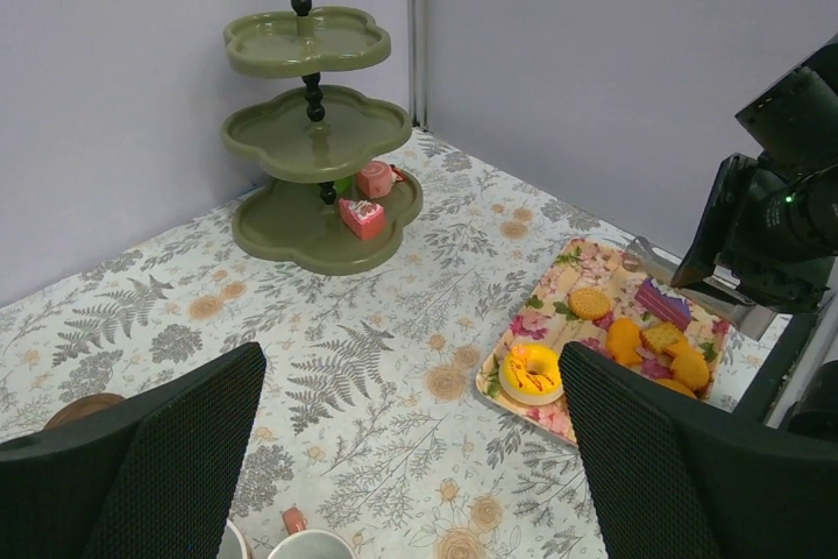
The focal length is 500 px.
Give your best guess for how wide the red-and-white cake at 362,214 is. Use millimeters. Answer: 66 mm
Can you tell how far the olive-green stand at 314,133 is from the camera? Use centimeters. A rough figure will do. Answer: 63 cm
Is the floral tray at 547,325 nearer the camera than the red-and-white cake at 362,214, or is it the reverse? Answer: the floral tray
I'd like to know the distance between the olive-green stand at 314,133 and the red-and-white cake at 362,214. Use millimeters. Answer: 123 mm
